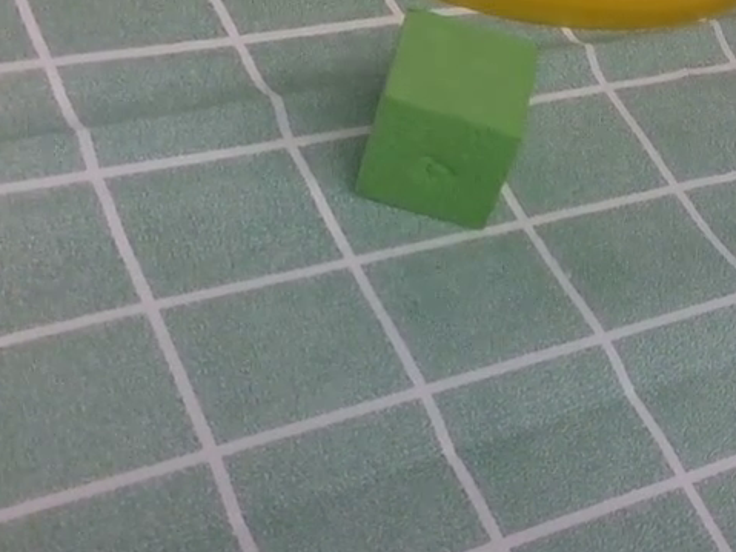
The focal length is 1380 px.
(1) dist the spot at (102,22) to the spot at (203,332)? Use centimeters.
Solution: Straight line: 9.8 centimeters.
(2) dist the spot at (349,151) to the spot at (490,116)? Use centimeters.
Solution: Straight line: 4.5 centimeters.
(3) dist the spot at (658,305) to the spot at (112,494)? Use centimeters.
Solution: Straight line: 13.6 centimeters.
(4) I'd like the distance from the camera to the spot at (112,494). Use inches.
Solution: 10.8 inches or so.
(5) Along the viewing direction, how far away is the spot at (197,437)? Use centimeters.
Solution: Close to 28.6 centimeters.
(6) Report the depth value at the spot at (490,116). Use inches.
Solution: Looks like 12.4 inches.
